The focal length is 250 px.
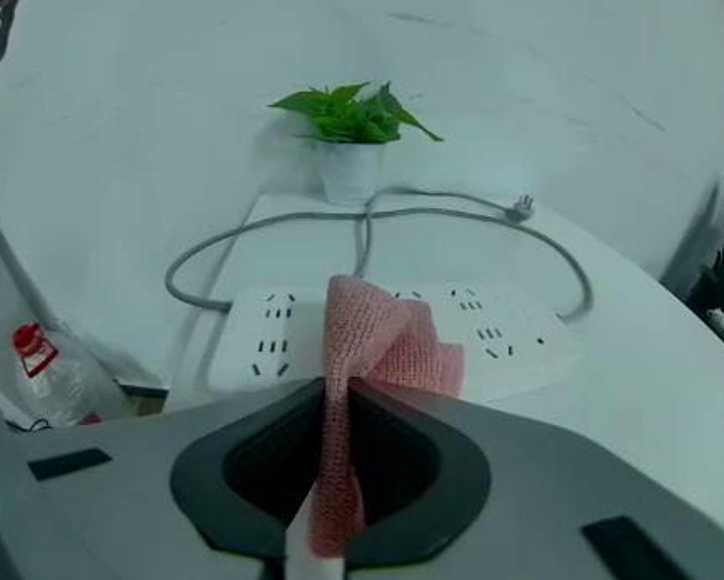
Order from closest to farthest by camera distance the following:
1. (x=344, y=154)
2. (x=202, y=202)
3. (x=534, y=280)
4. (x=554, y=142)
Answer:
(x=534, y=280)
(x=344, y=154)
(x=202, y=202)
(x=554, y=142)

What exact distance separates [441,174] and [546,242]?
0.230m

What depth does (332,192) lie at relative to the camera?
0.367 m

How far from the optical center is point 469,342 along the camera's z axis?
14.4 centimetres

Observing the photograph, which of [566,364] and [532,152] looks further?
[532,152]

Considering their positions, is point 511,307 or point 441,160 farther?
point 441,160

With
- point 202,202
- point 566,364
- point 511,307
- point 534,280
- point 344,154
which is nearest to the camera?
point 566,364

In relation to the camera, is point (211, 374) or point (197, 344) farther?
point (197, 344)

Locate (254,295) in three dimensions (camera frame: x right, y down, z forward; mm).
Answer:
(-71, 5, 158)

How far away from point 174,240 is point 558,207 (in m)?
0.916

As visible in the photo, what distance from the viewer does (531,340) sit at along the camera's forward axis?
0.146 metres

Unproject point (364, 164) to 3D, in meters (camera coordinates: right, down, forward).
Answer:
(0.005, -0.178, 0.328)

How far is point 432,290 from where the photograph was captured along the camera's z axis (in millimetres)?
180

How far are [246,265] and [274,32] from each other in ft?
1.205

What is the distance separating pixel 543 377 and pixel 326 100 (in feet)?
1.210

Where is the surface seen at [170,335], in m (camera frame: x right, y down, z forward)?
(-0.513, 0.141, 0.584)

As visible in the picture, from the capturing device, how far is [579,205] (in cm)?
55.9

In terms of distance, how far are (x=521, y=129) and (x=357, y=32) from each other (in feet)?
1.234

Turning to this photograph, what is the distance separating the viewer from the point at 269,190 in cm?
40.9

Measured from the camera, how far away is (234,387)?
12.1 cm

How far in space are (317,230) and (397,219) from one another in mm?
122

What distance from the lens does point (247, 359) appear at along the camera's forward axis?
121 millimetres

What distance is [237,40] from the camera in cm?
24.6
